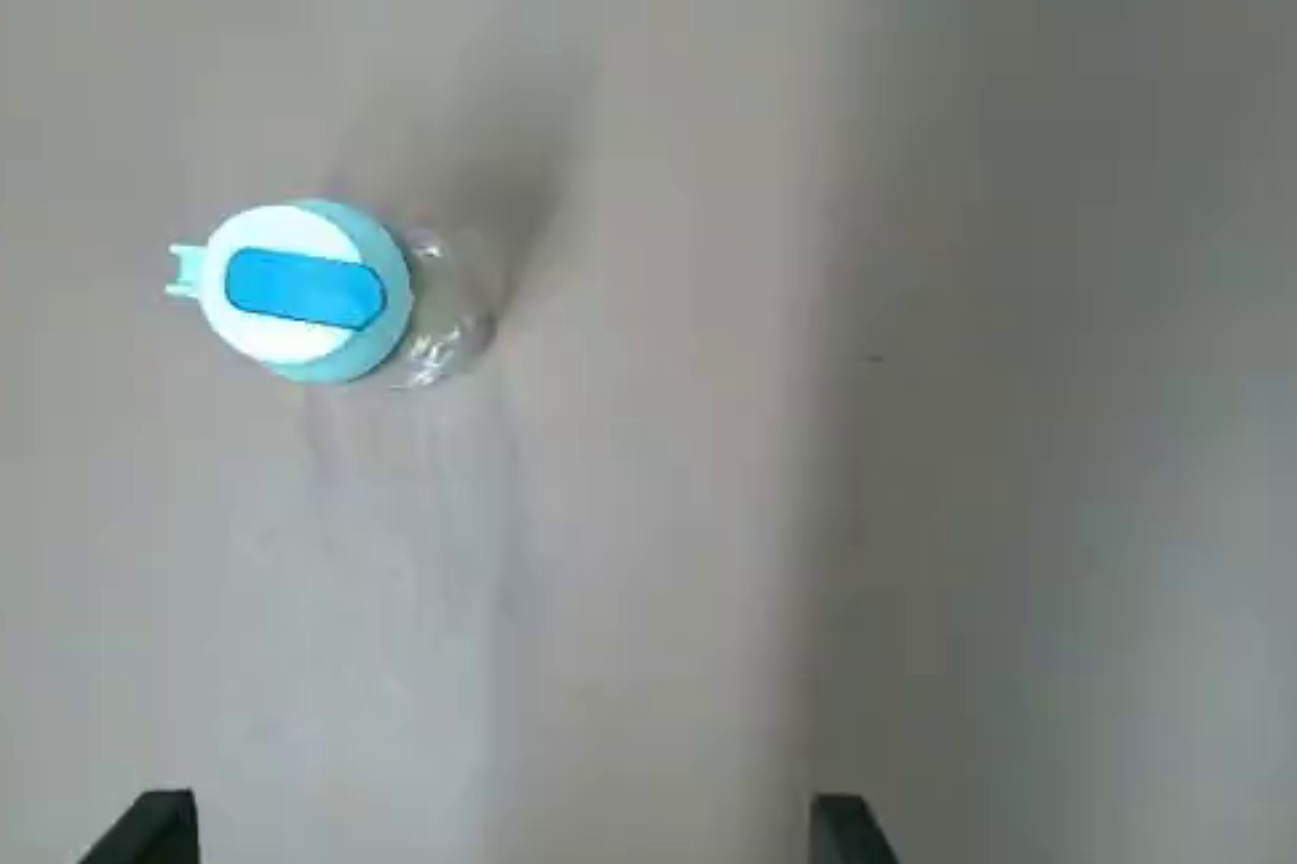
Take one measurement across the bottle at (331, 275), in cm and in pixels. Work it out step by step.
Physical size ≈ 6.3 cm
Edge pixels: (326, 380), (336, 201)
Size in pixels = sqrt((336 - 326)^2 + (380 - 201)^2) = 179 px
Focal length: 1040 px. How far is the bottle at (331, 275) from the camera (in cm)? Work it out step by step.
Distance = focal length * physical size / size in pixels = 1040 * 6.3 / 179 = 36.6 cm
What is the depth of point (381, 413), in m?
0.549
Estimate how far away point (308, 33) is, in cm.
53.1
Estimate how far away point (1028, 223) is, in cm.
51.3
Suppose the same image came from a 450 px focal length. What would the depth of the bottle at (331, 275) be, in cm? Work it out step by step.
Distance = focal length * physical size / size in pixels = 450 * 6.3 / 179 = 15.8 cm
